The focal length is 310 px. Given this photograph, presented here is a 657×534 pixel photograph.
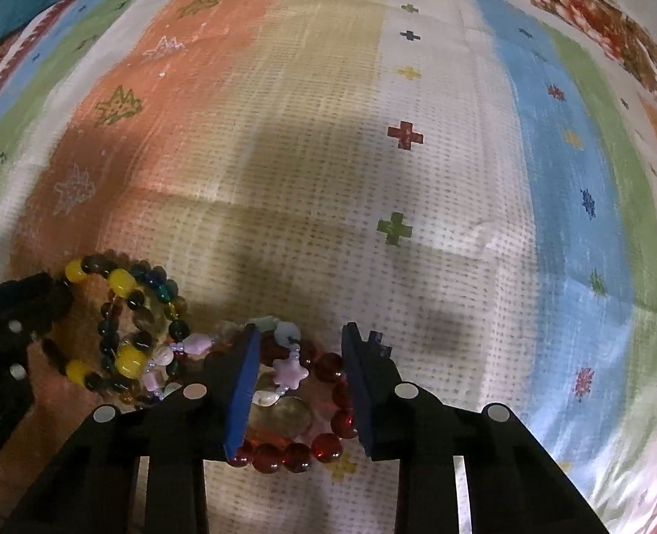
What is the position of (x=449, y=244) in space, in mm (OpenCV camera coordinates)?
(59, -11, 141)

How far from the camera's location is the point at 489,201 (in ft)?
0.49

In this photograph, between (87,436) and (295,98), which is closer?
(87,436)

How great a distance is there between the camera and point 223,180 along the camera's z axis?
0.15 m

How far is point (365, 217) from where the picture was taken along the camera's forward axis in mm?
144

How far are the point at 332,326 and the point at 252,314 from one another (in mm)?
35

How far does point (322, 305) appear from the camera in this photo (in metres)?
0.13

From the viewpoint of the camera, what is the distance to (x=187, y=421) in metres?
0.06

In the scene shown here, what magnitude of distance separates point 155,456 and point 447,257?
0.450ft

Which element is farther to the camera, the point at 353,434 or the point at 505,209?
the point at 505,209

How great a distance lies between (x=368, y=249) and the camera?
0.14 metres

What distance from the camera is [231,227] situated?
0.14 metres

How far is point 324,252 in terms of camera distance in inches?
5.45

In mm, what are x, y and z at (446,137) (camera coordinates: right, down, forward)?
(70, -74, 159)

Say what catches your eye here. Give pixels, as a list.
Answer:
- pastel star bracelet (289, 372)
- red bead bracelet (297, 452)

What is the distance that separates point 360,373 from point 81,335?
141 mm

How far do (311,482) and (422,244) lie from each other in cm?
12.0

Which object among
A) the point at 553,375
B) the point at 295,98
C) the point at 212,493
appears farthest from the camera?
the point at 295,98
